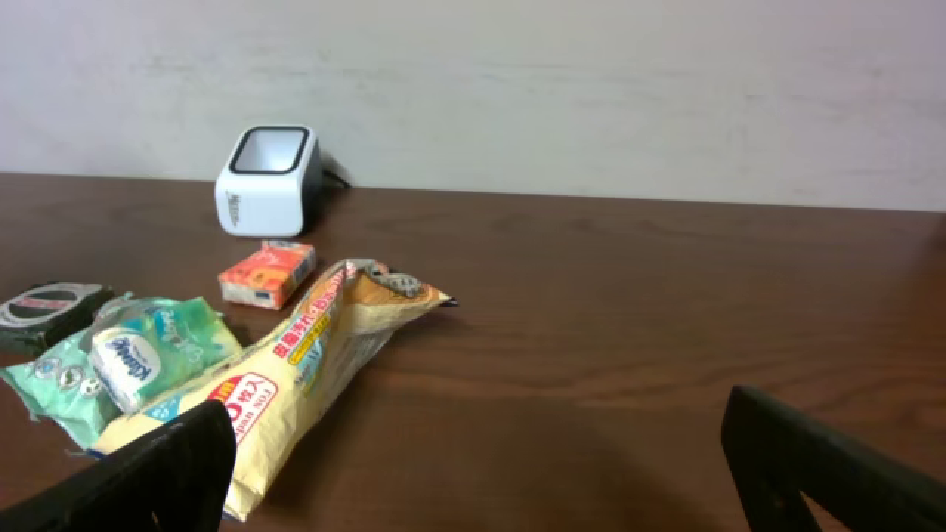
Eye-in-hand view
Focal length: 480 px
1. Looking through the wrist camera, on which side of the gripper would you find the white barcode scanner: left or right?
Left.
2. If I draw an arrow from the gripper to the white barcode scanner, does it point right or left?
Left.
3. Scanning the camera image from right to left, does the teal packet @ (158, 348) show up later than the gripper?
Yes.
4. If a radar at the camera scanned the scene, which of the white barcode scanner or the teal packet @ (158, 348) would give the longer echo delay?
The white barcode scanner.
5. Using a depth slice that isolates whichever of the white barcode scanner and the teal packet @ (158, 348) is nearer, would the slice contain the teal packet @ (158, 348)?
Yes.
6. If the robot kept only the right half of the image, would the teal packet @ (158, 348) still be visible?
No.
